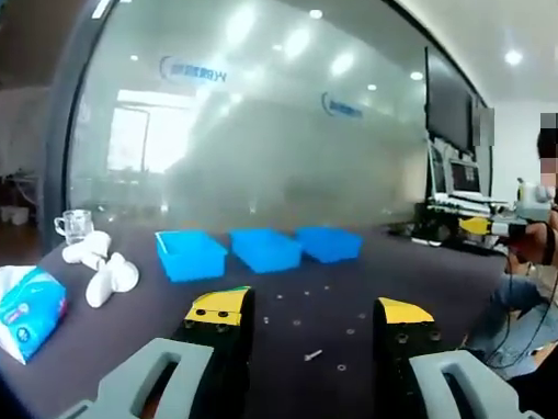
The surface at (493,92) or the surface at (205,26), farther from camera?
surface at (493,92)

Can you estimate how far the surface at (117,226) is from the surface at (205,26), in cm?
73.4

I want to know how far the surface at (121,221) is from the camera. Report lengths in cm.
61.7

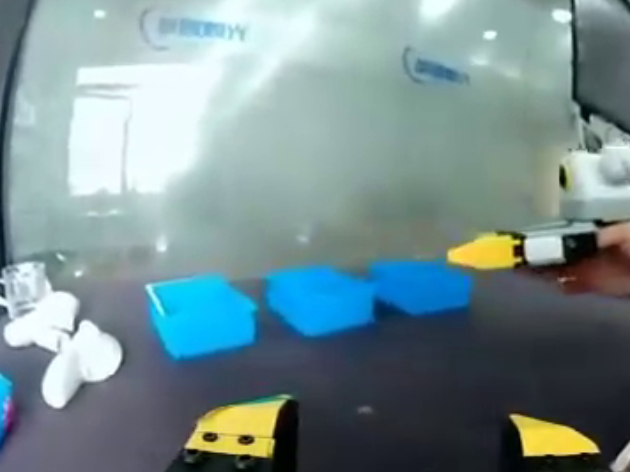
The dark table seen at (407,368) or the surface at (487,273), farther from camera?
surface at (487,273)

Can you estimate how far the dark table seen at (407,368) is from the surface at (487,273), in cm?
55.0

I want to know how far the surface at (238,465) is from the camera. Report lengths in cm.
7.5

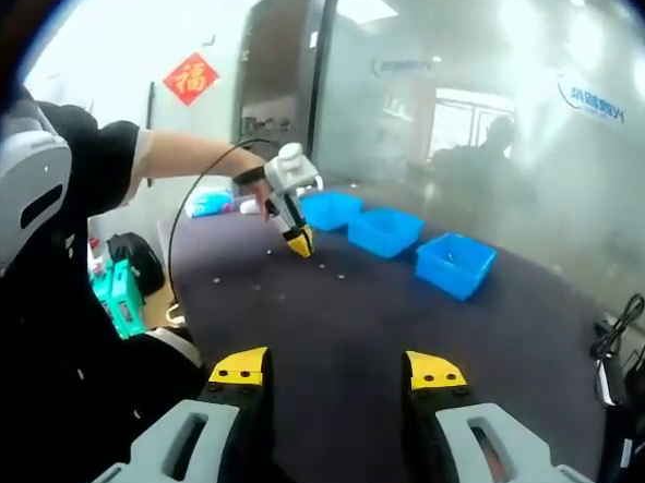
The surface at (262,260) or the surface at (470,287), farther from camera?
surface at (262,260)

Can you estimate how far the surface at (278,303) is from the surface at (331,96), in cm?
90.3

I want to know how far the surface at (278,303) is from the camera. Report lengths in cm.
31.2

